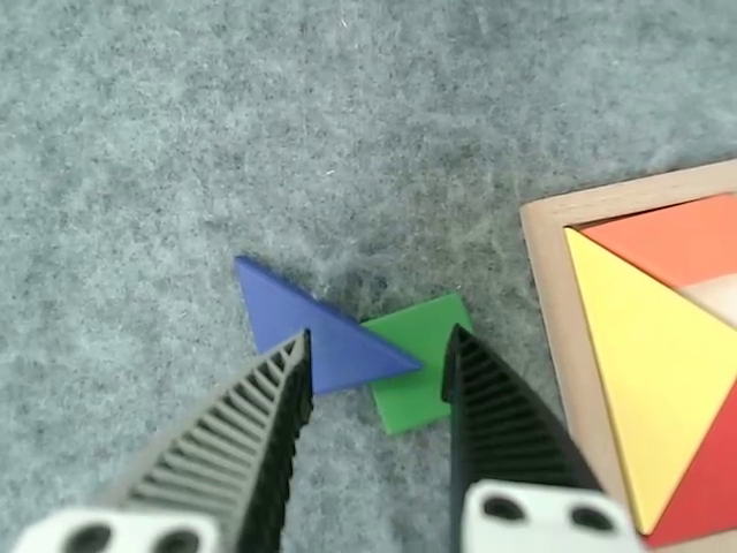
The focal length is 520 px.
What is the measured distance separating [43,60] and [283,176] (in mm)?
94

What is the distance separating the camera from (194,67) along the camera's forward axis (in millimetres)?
180

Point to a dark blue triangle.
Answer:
(312, 326)

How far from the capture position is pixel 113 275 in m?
0.174

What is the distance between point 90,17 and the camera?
18.1 centimetres

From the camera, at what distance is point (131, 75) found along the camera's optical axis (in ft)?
0.589

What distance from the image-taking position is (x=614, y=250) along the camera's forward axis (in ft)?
0.544

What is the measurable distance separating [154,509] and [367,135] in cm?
13.5

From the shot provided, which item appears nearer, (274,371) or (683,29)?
(274,371)

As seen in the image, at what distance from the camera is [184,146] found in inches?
6.98

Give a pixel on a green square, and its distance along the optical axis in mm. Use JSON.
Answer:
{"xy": [417, 398], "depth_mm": 160}

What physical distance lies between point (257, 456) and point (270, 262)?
9.5 centimetres

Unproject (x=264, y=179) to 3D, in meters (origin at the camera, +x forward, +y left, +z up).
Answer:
(0.176, 0.035, 0.033)

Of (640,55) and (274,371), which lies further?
(640,55)

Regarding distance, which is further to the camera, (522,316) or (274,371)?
(522,316)

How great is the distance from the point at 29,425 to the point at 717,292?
0.226 metres

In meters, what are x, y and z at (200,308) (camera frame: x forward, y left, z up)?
(0.173, 0.055, -0.010)

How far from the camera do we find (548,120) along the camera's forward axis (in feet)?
0.585

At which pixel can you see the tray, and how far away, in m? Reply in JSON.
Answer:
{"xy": [548, 295], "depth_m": 0.165}

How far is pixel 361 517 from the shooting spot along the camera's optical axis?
16.7 centimetres
